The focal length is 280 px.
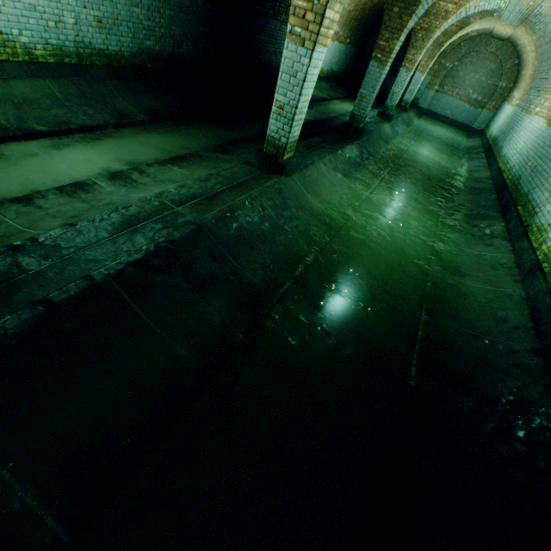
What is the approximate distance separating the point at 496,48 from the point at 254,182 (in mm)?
21048

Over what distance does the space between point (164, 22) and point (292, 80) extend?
17.3 ft

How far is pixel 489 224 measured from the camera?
643cm

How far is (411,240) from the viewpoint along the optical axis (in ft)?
18.3

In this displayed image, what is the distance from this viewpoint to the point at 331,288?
3873mm

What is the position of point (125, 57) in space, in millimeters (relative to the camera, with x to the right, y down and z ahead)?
(-3559, -5171, 6527)

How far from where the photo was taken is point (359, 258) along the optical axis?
4.61 m

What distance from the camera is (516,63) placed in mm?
15883

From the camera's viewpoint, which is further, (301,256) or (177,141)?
(177,141)

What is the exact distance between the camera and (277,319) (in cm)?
323

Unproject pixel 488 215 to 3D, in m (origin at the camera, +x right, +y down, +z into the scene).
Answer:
(5.29, -1.48, 6.84)

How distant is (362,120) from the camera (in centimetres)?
834

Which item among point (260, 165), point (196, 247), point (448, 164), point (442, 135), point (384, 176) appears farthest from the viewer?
point (442, 135)

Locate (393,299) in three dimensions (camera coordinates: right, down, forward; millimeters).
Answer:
(1751, 350, 4074)

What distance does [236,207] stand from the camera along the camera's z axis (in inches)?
152

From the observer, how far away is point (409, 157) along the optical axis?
10406 millimetres

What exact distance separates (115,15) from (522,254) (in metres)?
9.57

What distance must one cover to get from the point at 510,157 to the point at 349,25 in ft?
39.4

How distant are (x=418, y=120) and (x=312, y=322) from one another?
1910 centimetres

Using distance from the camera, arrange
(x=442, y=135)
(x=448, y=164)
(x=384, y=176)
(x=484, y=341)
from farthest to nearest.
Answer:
(x=442, y=135) → (x=448, y=164) → (x=384, y=176) → (x=484, y=341)

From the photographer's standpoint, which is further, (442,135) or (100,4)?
(442,135)

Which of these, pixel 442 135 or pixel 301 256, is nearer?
pixel 301 256

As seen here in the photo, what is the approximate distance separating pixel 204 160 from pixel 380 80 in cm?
590
